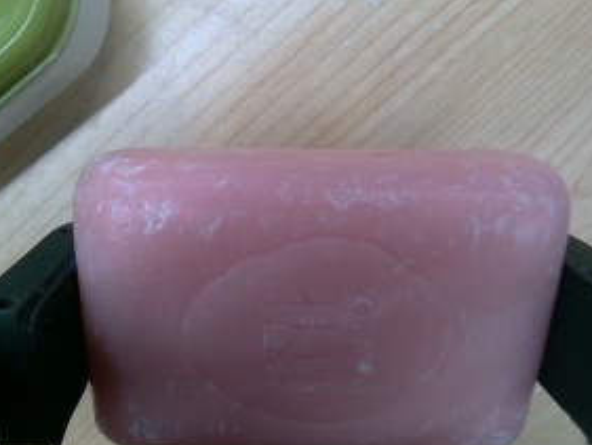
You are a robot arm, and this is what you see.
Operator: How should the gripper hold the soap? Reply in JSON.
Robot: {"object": "soap bar", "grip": "by its two short sides", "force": "gentle but firm", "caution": "may be slippery"}
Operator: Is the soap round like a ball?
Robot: No, it's a rounded rectangle.
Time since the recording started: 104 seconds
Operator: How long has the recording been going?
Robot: 104 seconds
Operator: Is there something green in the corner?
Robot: Yes, at the top left.
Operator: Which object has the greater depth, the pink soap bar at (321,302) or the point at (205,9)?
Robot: the point at (205,9)
